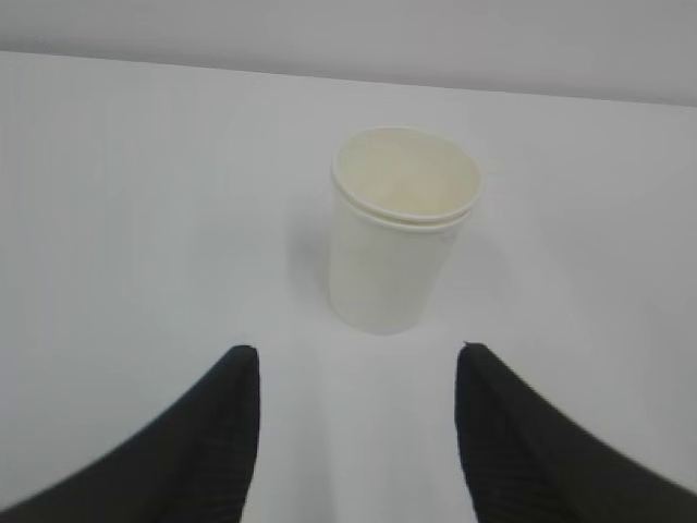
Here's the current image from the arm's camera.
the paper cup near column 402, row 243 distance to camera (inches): 8.7
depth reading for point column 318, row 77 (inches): 19.2
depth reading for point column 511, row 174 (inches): 16.0
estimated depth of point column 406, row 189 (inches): 10.8
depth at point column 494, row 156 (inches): 16.7
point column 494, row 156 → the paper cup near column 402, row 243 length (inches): 9.2
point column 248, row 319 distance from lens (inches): 10.6
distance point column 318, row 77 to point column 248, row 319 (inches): 11.4
